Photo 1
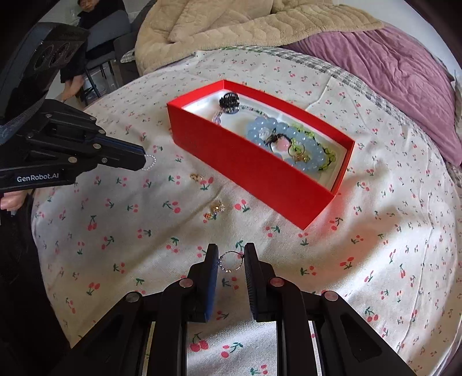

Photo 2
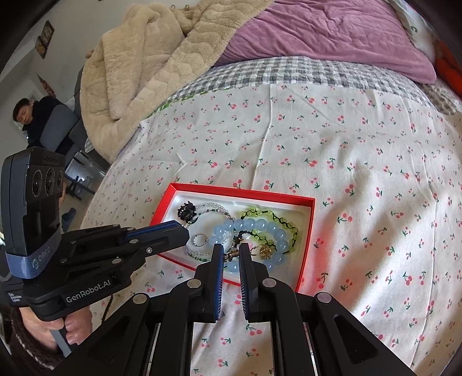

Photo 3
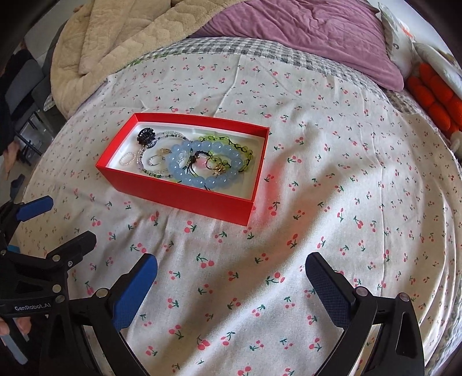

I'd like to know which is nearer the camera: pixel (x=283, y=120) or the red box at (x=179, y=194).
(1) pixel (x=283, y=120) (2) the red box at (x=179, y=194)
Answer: 2
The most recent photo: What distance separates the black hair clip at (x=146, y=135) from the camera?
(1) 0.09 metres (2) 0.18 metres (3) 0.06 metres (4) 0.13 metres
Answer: 2
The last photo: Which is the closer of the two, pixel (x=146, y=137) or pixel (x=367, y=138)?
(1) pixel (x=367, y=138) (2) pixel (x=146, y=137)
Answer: 2
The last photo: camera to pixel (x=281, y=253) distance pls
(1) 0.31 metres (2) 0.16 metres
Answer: 2
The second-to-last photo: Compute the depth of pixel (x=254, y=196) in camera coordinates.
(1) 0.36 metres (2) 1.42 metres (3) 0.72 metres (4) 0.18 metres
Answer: 4
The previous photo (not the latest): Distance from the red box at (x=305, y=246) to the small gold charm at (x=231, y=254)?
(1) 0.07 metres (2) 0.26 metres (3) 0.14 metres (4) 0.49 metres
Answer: 1
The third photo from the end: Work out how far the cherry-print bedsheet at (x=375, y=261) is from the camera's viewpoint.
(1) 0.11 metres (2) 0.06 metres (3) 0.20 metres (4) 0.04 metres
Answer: 1
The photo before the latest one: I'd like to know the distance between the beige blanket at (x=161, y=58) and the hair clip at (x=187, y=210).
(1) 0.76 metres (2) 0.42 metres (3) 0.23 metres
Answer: 1
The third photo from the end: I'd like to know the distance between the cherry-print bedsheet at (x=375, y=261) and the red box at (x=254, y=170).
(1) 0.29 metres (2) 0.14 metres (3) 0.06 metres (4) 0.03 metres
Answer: 2
